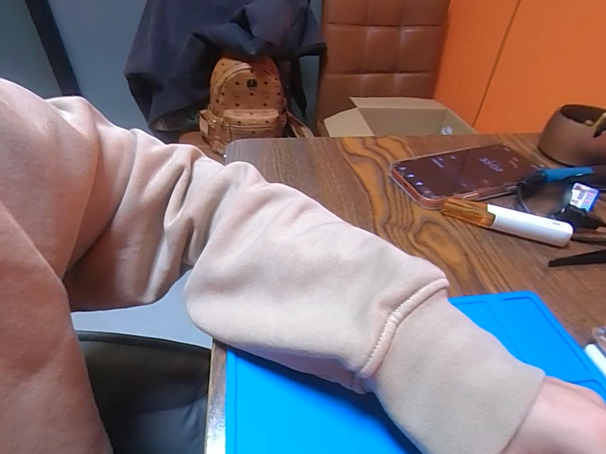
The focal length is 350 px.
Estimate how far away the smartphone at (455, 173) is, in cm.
38.8
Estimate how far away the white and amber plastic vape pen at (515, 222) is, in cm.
32.6
